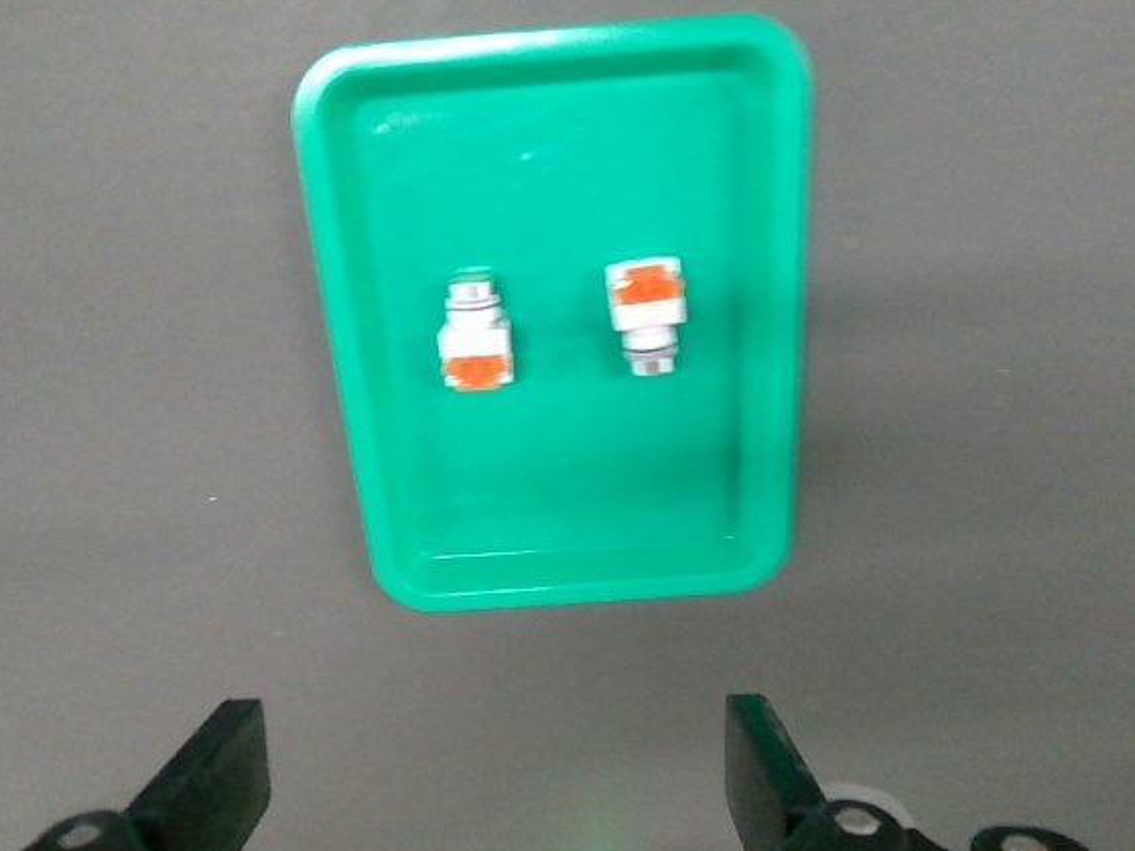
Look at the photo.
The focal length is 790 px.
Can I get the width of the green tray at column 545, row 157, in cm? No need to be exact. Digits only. 26
